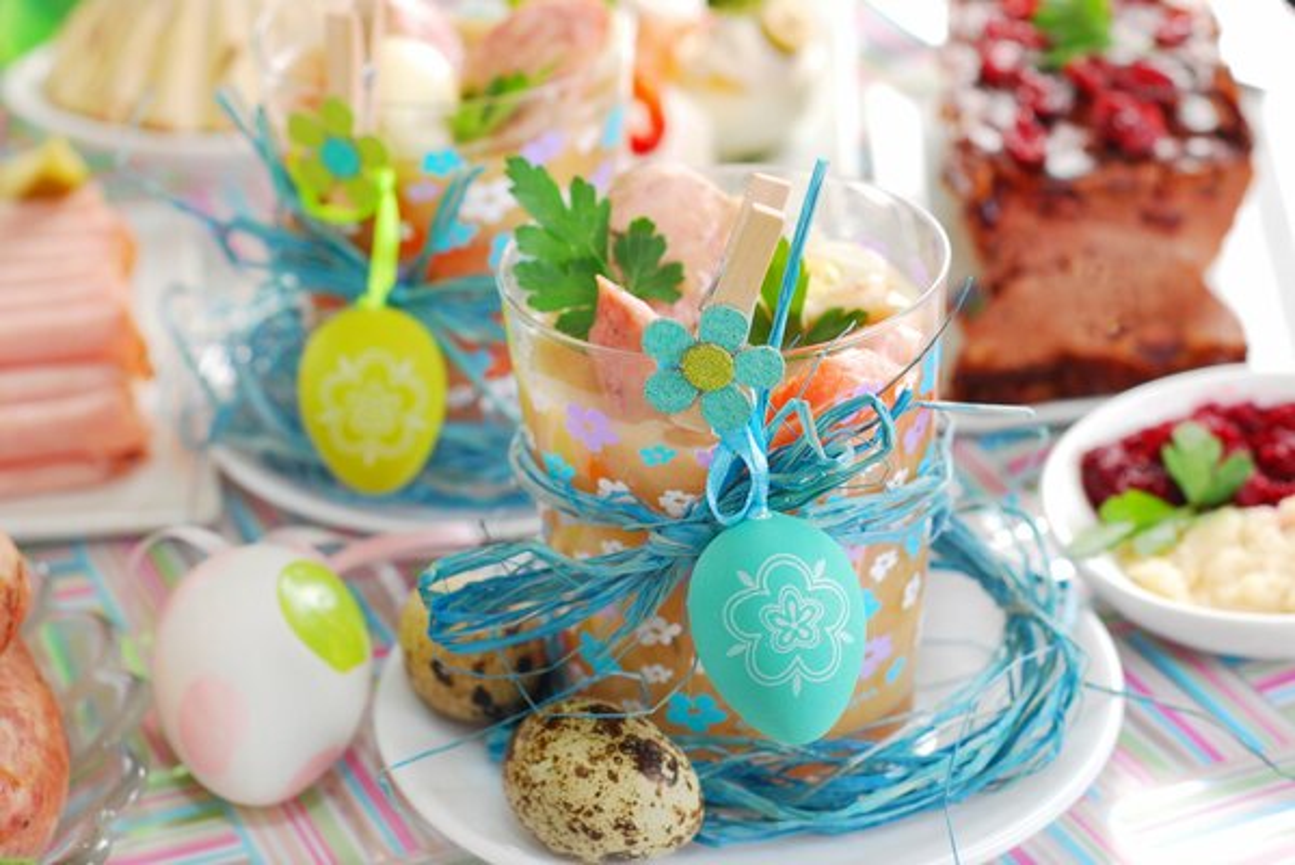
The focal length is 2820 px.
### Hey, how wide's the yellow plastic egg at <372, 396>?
0.03 metres.

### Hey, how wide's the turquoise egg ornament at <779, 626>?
0.03 metres.

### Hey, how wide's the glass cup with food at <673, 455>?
0.07 metres.

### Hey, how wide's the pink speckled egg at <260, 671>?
0.04 metres.

